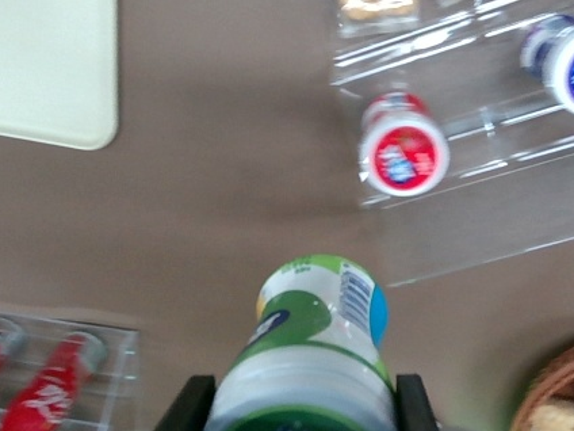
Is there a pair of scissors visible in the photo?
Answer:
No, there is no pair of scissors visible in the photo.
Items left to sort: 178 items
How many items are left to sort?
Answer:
178 items
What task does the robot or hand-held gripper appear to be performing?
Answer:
The gripper appears to be holding a container while moving it above a surface with organizers.
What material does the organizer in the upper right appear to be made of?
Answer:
Clear plastic
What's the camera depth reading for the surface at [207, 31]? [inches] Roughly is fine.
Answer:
19
